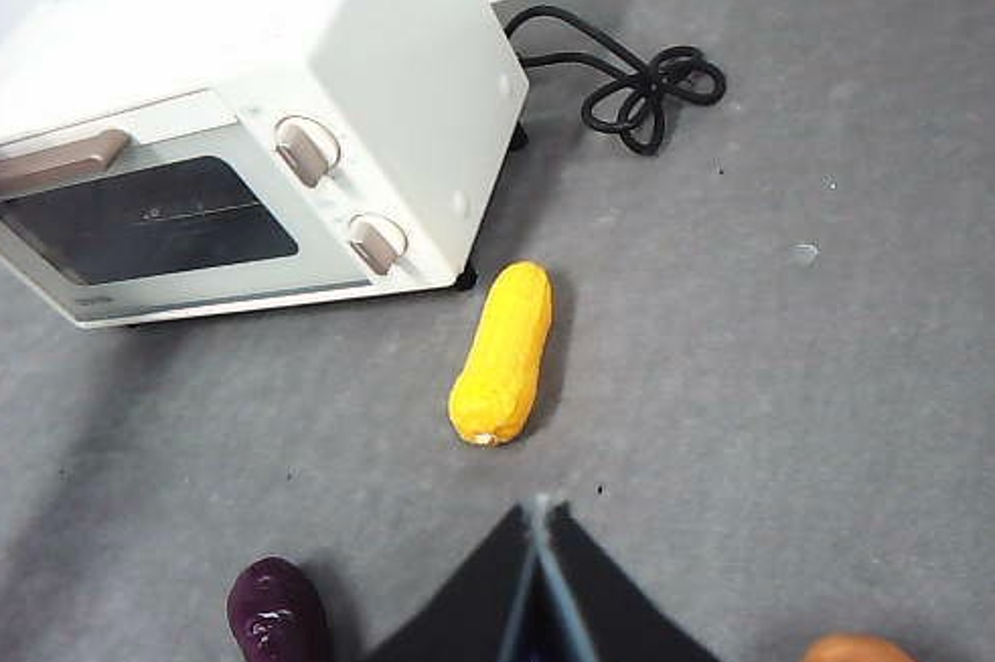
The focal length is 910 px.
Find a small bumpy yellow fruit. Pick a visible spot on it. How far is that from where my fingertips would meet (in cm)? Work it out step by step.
Where the fingertips would meet: at (544, 525), depth ≈ 13.4 cm
Small bumpy yellow fruit: at (491, 401), depth ≈ 49.7 cm
Ahead = object depth - fingertip depth = 49.7 - 13.4 = 36.3 cm
Right of the fingertips ≈ -2.9 cm
Down from the fingertips ≈ 0.3 cm
Straight-line distance = sqrt(ahead^2 + right^2 + down^2) = sqrt(36.3^2 + (-2.9)^2 + 0.3^2) = 36.4 cm
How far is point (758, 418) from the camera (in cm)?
46.3
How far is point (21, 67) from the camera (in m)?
0.62
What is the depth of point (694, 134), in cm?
62.2
